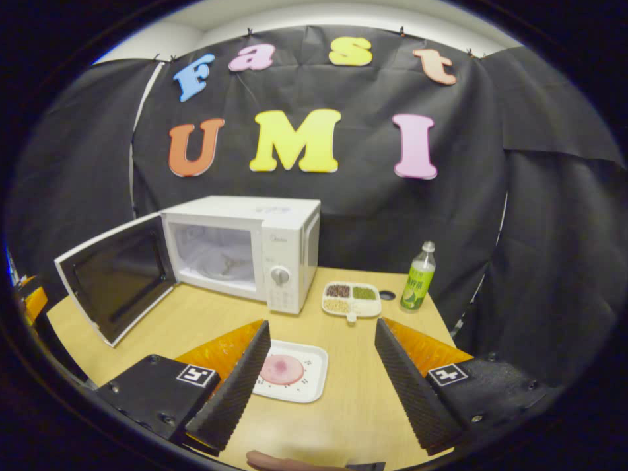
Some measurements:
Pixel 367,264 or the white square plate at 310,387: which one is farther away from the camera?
pixel 367,264
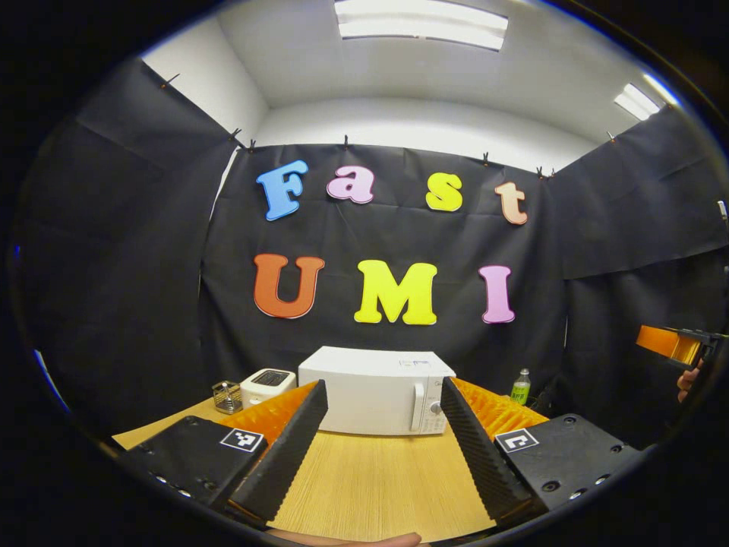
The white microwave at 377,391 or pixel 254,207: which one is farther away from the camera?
pixel 254,207
